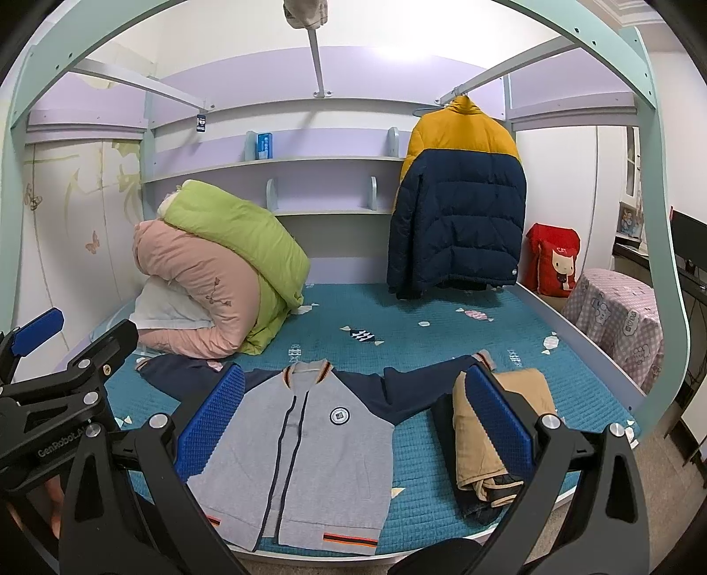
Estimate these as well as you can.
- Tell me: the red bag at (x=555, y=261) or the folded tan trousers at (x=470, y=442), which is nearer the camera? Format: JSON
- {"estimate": "folded tan trousers"}
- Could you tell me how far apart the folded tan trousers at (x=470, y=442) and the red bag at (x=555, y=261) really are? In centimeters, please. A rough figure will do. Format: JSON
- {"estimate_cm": 129}
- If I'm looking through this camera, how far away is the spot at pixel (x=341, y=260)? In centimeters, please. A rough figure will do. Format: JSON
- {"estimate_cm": 133}
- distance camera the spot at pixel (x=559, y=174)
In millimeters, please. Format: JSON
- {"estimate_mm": 1121}
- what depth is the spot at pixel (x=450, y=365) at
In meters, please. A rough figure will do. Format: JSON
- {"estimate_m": 0.75}
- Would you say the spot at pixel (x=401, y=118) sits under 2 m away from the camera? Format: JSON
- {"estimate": true}
